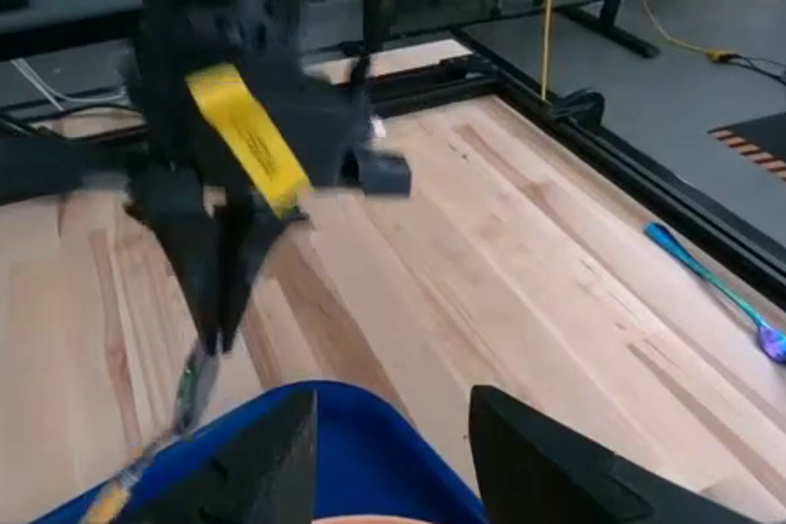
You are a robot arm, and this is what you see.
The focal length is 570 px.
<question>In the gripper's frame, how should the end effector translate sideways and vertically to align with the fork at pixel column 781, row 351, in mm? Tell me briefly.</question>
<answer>You'd move 313 mm right and 117 mm down.</answer>
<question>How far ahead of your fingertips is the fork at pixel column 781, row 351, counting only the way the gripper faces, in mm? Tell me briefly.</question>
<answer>About 283 mm, forward only.</answer>
